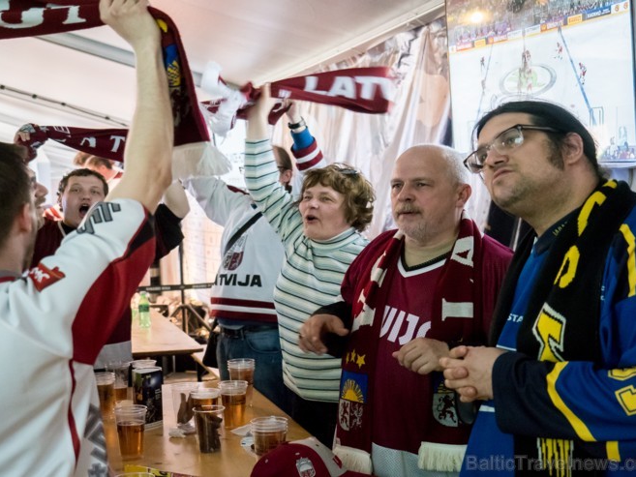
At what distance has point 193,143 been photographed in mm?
1482

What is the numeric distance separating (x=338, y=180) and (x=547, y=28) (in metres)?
1.05

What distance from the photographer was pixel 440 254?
2.04 metres

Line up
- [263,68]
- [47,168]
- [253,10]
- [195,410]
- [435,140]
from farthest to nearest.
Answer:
[47,168] → [263,68] → [253,10] → [435,140] → [195,410]

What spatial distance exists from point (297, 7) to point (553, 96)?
1742mm

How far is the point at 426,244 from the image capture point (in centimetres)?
209

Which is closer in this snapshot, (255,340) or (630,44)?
(630,44)

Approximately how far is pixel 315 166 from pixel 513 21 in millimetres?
1340

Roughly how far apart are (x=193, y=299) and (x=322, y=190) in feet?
18.0

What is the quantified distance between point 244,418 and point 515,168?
1281 mm

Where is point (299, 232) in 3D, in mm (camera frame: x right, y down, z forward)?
(-85, -27, 2839)

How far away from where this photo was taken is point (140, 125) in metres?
1.16

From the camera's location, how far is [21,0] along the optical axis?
1.52 m

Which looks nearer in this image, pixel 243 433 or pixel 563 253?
pixel 563 253

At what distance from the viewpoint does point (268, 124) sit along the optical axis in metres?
3.07

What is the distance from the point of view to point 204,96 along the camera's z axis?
17.8 ft

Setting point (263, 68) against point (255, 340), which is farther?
point (263, 68)

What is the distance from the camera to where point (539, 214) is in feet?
4.98

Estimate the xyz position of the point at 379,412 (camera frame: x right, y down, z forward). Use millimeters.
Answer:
(194, 546, 1914)

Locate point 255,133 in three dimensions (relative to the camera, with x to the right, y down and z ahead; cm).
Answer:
(-30, -51, 296)

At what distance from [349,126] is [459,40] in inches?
53.1

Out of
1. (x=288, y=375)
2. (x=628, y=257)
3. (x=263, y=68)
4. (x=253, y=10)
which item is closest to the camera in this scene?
(x=628, y=257)

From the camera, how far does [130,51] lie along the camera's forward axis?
5.13m
